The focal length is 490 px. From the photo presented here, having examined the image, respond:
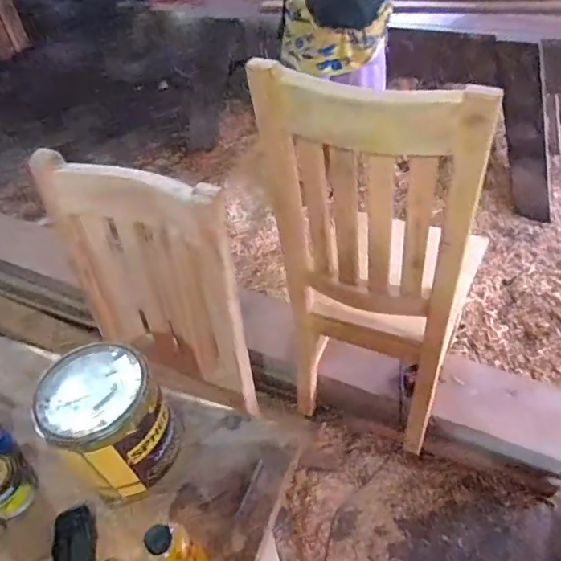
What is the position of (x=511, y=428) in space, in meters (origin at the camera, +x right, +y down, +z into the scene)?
(0.625, 0.401, 1.294)

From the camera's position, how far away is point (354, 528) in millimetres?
1366

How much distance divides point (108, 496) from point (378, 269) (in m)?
0.638

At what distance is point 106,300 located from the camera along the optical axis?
3.582 ft

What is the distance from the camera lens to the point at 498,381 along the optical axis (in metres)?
1.367

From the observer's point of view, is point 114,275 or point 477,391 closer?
point 114,275

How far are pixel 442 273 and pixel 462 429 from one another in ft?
1.878

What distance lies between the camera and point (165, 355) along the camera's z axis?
1142 millimetres

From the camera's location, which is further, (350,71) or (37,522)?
(350,71)

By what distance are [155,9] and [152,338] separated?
80.09 inches

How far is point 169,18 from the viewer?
8.056 ft

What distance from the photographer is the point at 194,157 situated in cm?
274.2

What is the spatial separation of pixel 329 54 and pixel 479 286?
1059 millimetres

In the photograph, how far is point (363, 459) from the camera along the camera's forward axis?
1489 millimetres

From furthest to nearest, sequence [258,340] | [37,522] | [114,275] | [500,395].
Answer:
[258,340], [500,395], [114,275], [37,522]

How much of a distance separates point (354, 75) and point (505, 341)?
1.128m

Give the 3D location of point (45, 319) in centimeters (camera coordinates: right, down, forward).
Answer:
(-90.9, 15.3, 194.4)

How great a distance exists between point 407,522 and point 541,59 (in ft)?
5.749

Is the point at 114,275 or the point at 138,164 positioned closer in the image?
the point at 114,275

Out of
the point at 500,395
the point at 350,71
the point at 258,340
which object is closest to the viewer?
the point at 500,395

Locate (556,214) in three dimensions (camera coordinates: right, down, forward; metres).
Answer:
(1.268, -0.304, 2.220)

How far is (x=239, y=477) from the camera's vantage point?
76.1 centimetres

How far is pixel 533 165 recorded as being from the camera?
208.7 centimetres
